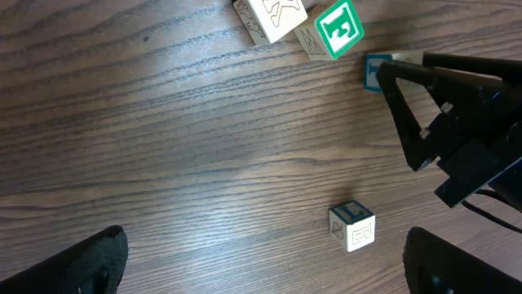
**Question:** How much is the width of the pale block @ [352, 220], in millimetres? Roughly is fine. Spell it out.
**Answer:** forty-five millimetres

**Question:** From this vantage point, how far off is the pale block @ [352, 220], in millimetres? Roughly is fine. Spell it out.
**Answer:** two hundred thirty-four millimetres

